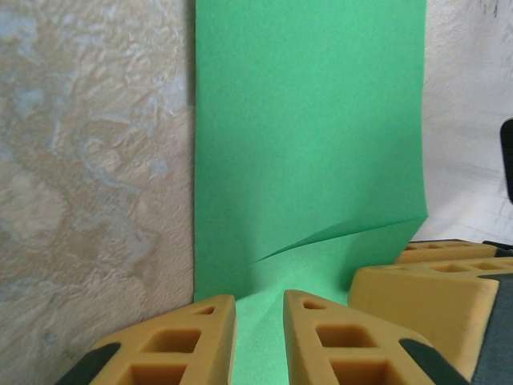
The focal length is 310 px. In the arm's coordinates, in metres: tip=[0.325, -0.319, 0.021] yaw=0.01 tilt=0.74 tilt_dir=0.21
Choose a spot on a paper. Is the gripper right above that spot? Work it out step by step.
Paper: at (313, 120)
Spot straight below the gripper: (245, 297)
Gap right in the image: about 0.026 m
Gap up in the image: about 0.053 m
Image right, in the arm's axes = (cos(yaw), sin(yaw)) = (cos(0.01), sin(0.01)) = (1.000, 0.010)
Image up, in the arm's axes = (-sin(yaw), cos(yaw)) = (-0.010, 1.000)
Move = gap right * image right + gap up * image up = 0.026 * (1.000, 0.010) + 0.053 * (-0.010, 1.000) = (0.025, 0.053) m
New position = tip + move = (0.325, -0.319) + (0.025, 0.053) = (0.350, -0.266) m
Distance to move = sqrt(0.025^2 + 0.053^2) = 0.059 m
Lined up (within 0.02 m)? 0.059 >= 0.02, so no
